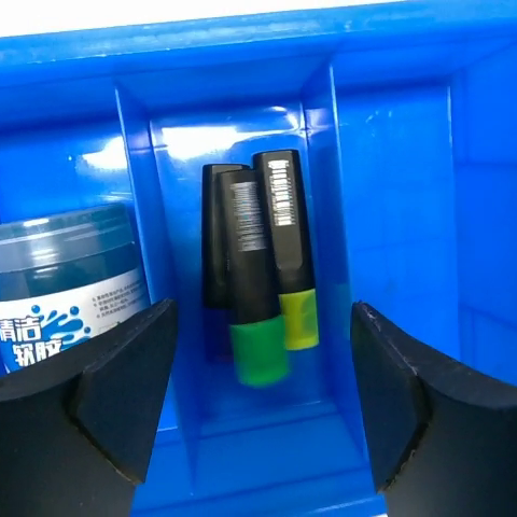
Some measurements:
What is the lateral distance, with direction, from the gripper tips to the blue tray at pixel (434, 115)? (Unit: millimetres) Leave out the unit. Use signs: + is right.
90
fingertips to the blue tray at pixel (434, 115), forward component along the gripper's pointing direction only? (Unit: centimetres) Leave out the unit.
12.7
